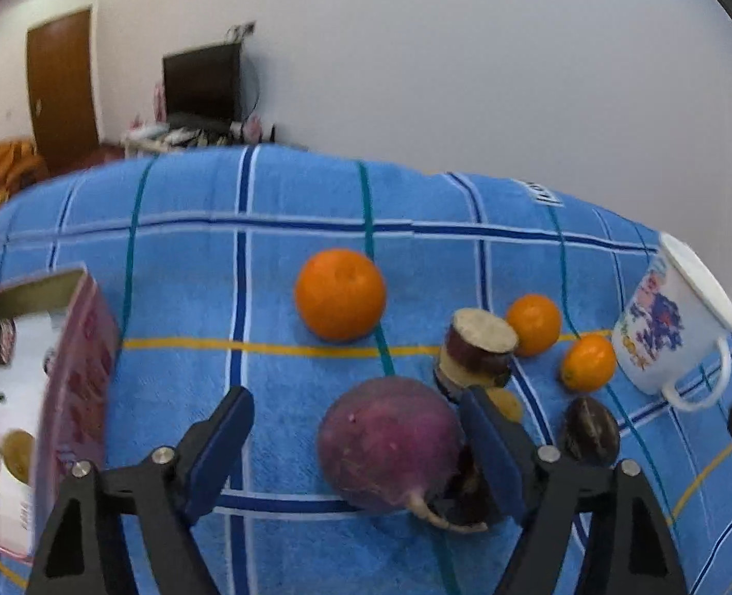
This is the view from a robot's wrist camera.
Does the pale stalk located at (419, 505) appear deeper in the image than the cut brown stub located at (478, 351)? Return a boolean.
False
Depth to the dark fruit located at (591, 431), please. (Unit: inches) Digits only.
4.5
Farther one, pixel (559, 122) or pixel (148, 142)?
pixel (148, 142)
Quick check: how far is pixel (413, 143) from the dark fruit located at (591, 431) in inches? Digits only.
46.6
